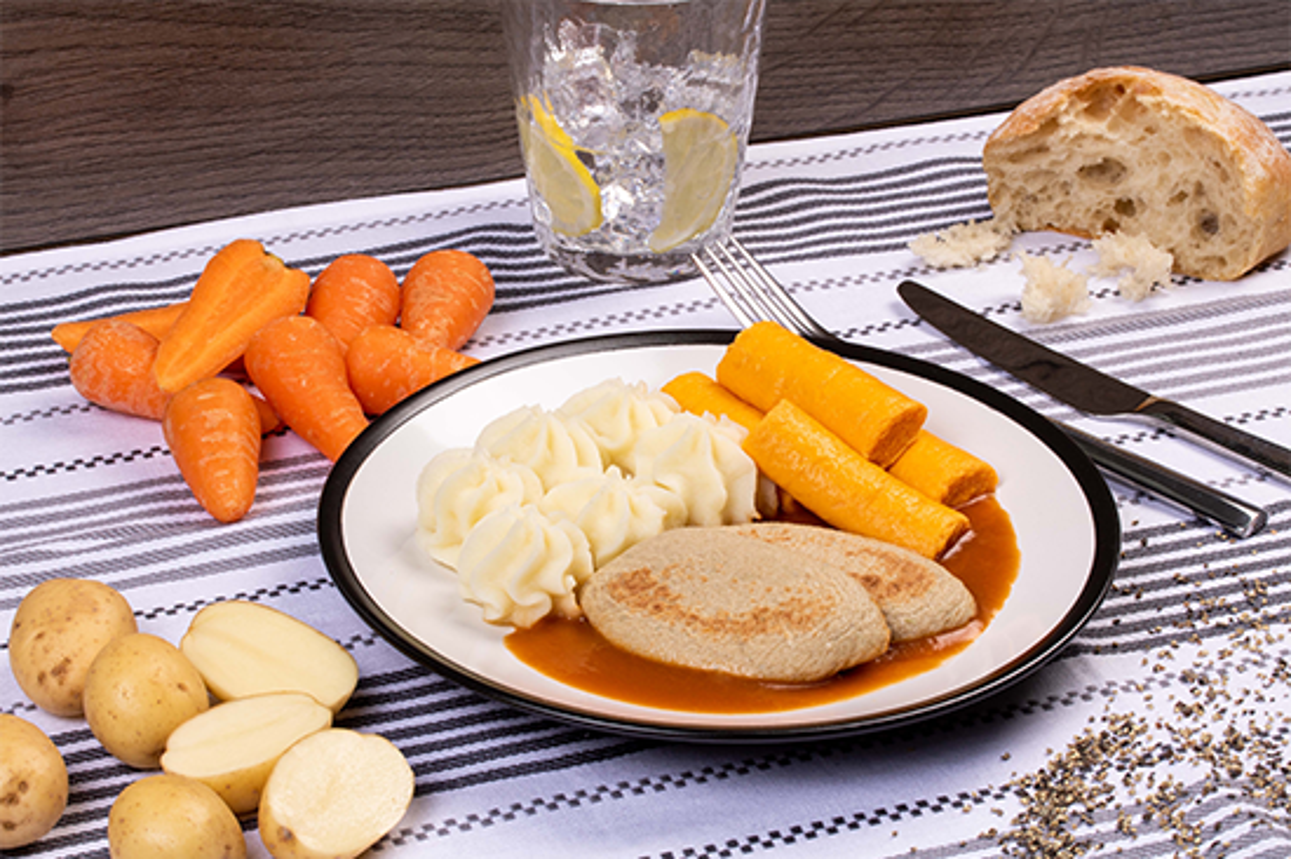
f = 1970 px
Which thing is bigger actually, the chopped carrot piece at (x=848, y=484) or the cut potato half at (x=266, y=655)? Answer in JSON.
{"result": "chopped carrot piece"}
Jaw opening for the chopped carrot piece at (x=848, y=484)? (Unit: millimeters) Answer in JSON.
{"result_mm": 25}
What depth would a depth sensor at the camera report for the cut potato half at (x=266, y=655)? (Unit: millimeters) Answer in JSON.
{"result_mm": 610}
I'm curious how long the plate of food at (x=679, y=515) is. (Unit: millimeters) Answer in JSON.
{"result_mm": 261}
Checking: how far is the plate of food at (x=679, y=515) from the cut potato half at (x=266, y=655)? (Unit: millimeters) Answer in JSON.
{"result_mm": 150}
